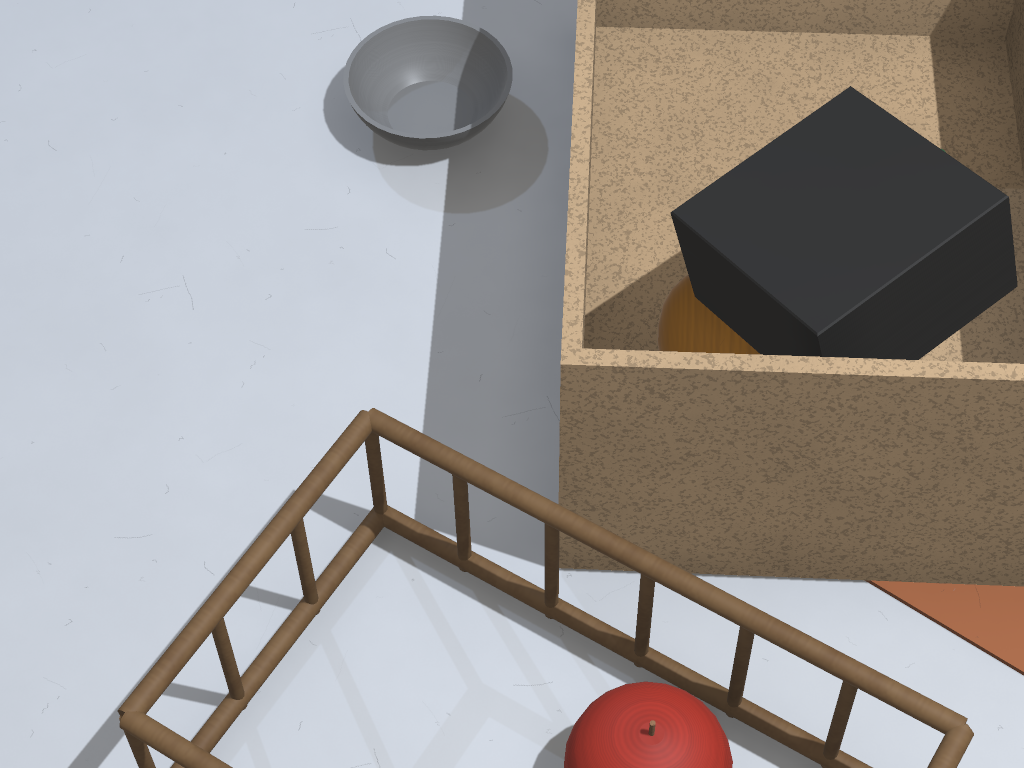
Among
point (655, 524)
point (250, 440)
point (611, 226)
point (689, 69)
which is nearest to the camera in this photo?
point (655, 524)

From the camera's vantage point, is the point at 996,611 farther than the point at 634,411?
Yes

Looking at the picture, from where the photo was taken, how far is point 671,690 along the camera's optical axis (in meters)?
0.84

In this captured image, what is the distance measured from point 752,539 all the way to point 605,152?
283mm

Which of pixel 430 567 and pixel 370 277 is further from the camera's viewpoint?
pixel 370 277

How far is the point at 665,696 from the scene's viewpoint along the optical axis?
0.83 m

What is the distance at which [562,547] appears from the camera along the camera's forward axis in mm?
925

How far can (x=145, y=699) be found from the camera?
2.629 ft

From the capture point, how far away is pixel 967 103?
111.3 cm

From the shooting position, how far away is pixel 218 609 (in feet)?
2.71

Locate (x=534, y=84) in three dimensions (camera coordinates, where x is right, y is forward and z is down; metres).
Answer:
(0.013, 1.134, -0.177)

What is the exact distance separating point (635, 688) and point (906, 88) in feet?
1.47

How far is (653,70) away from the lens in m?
1.13

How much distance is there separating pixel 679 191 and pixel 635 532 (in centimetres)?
24.6

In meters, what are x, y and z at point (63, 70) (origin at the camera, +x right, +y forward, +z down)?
(-0.267, 1.145, -0.187)

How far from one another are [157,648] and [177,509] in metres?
0.08

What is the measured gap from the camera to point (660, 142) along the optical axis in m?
1.10
